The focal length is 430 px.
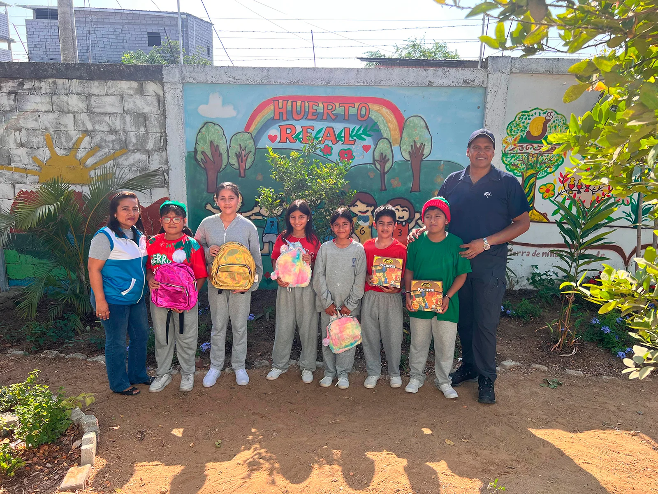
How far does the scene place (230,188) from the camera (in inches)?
141

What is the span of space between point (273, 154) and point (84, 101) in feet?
10.0

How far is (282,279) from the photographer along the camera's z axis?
11.8 ft

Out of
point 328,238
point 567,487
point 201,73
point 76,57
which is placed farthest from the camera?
point 76,57

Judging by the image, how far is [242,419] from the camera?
328cm

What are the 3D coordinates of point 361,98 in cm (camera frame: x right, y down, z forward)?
(43, -197, 564)

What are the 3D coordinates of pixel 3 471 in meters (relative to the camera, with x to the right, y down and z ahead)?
(-1.96, 1.36, 2.57)

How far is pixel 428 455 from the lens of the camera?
9.40ft

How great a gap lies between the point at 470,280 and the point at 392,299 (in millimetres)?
663

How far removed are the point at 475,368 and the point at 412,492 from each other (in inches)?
58.4

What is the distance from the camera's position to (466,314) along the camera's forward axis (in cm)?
368

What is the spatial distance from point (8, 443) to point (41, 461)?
238mm

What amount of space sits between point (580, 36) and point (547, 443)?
2.71 metres

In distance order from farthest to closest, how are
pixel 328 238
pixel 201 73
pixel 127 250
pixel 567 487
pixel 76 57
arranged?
pixel 76 57, pixel 201 73, pixel 328 238, pixel 127 250, pixel 567 487

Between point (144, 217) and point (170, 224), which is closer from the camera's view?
point (170, 224)

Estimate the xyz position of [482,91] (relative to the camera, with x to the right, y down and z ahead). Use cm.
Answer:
(204, -207, 568)

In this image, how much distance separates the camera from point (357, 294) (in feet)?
11.7

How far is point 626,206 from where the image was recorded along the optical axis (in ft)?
19.4

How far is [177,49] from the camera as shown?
23094 mm

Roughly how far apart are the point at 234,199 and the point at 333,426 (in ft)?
6.49

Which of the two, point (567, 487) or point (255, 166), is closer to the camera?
point (567, 487)

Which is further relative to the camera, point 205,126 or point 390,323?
point 205,126

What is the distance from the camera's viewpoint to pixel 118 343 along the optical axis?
3.41 metres
